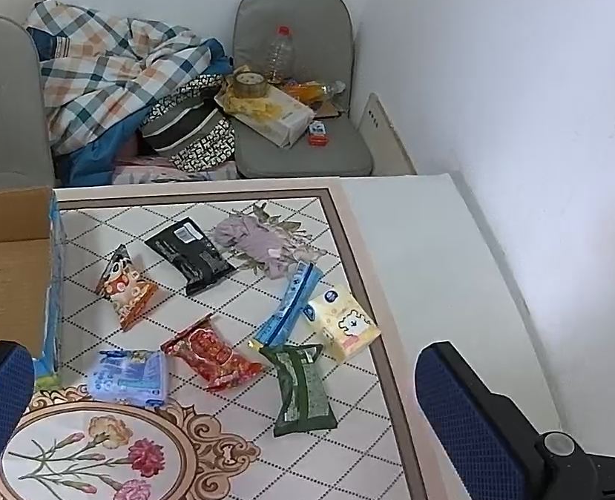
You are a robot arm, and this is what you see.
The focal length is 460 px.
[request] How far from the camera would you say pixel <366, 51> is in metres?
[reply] 1.314 m
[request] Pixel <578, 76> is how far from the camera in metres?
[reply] 0.608 m
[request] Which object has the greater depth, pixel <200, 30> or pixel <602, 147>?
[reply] pixel <200, 30>
